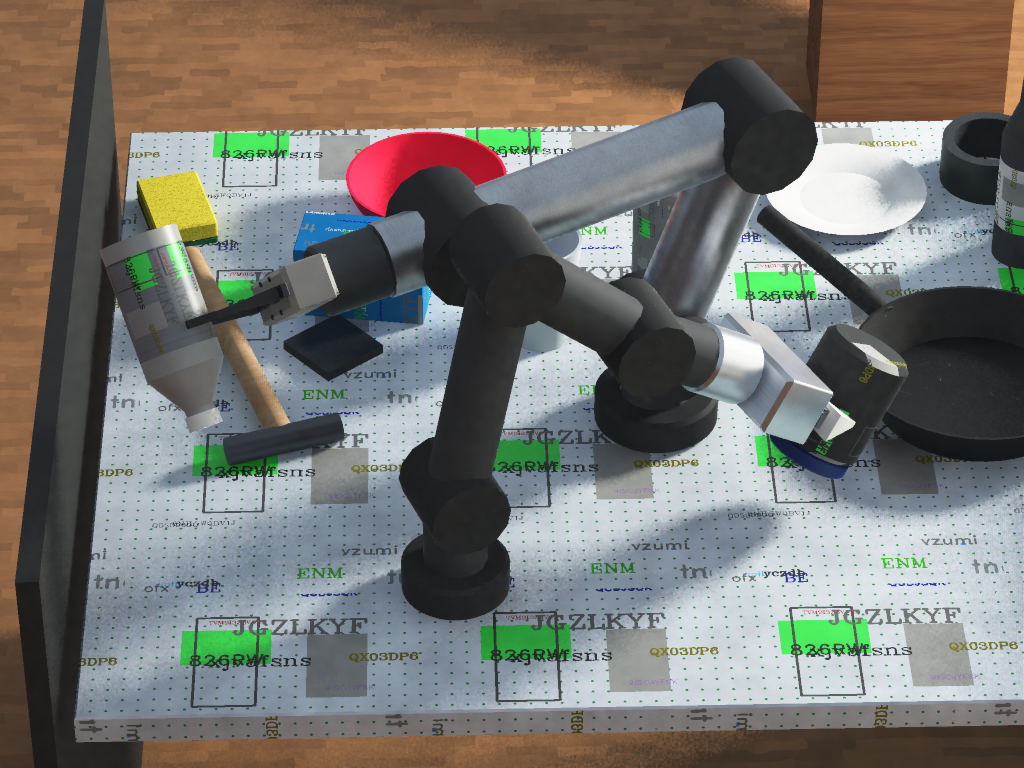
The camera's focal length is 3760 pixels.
For the bottle at (161, 317) and the sponge at (178, 206), which is farther from the camera?
Answer:
The sponge.
For the spot at pixel (678, 38) and the spot at pixel (442, 547), which is farther from the camera?
Answer:
The spot at pixel (678, 38).
For the spot at pixel (144, 761) and the jar at (856, 393), which is farther from the camera?
Answer:
The spot at pixel (144, 761).
For the spot at pixel (959, 286) and the spot at pixel (45, 634), which is farther from the camera?
Answer:
The spot at pixel (959, 286).
